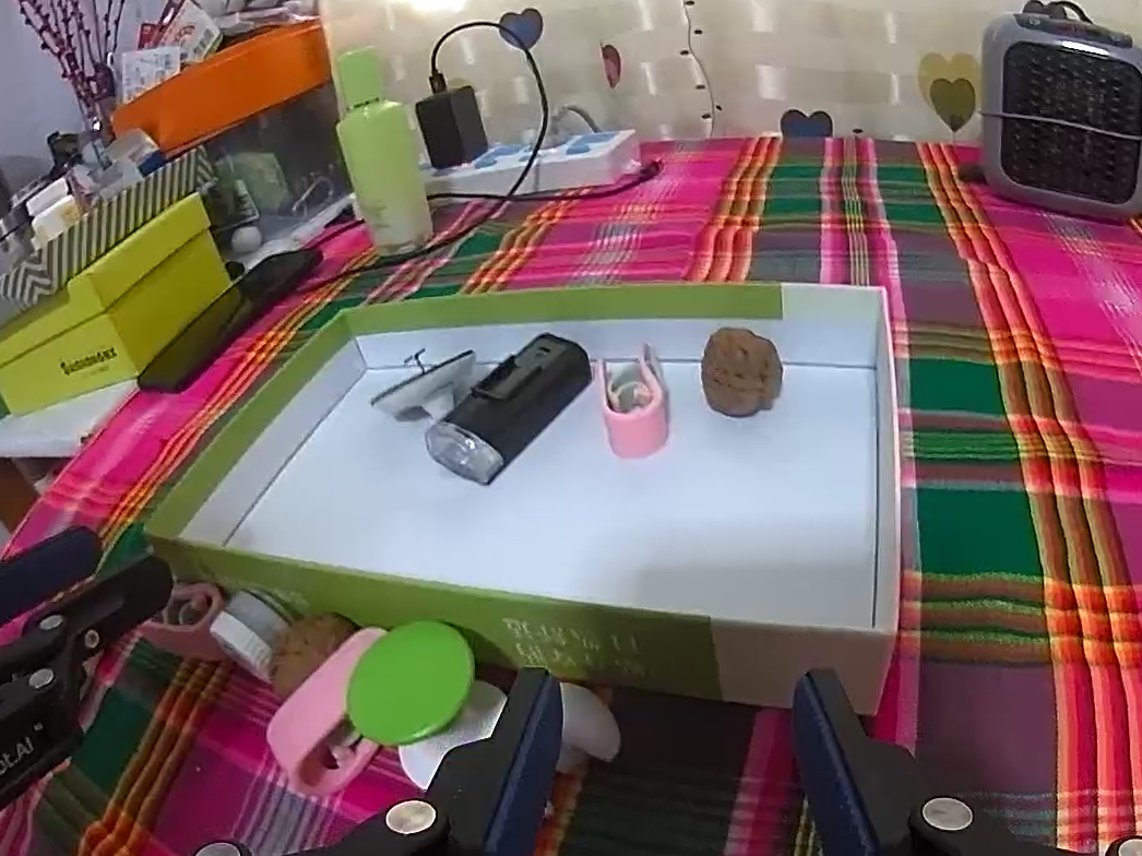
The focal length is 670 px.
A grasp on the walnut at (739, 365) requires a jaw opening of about 3cm.
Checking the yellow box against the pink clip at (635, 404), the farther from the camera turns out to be the yellow box.
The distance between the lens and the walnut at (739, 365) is 22cm.
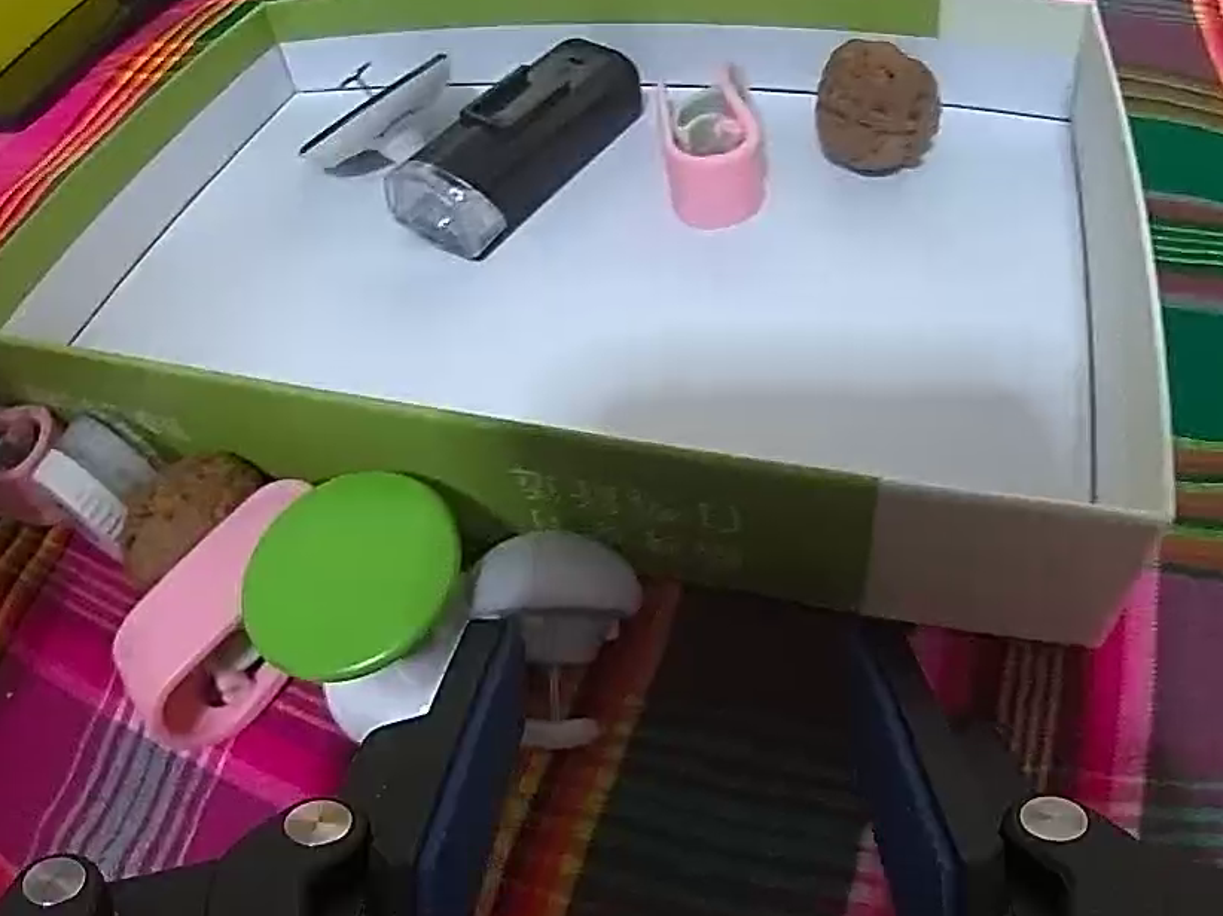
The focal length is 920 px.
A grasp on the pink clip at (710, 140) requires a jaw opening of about 2cm.
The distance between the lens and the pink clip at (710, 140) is 20cm.
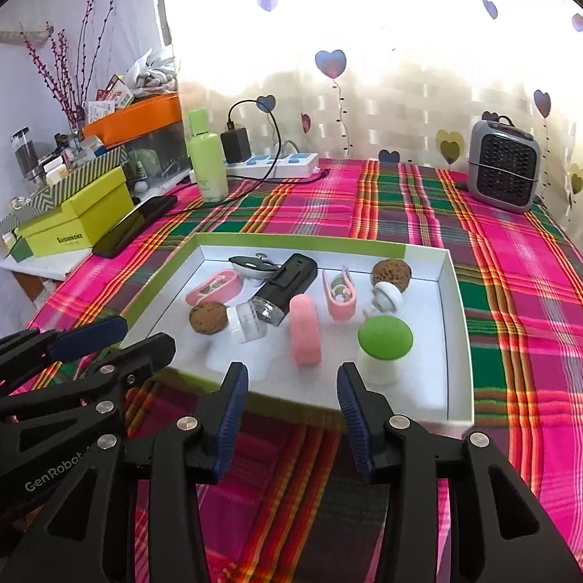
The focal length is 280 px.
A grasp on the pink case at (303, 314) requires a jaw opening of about 2cm.
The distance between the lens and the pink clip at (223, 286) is 22cm.
